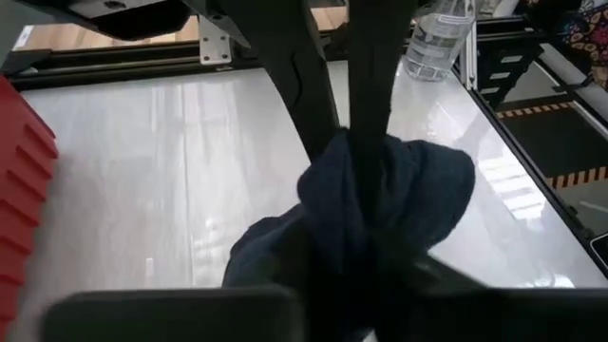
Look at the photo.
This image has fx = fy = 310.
From the lens, the spot at <510, 83> is about 27.9 inches away.
Comparing the spot at <242, 127> with the navy cloth at <432, 182>, the object at greater depth is the spot at <242, 127>.
Relative to the camera, the spot at <83, 212> sits at a depth of 14.3 inches.
Comparing how far the spot at <492, 166> and the spot at <17, 325> are from the camera, the farther is the spot at <492, 166>.
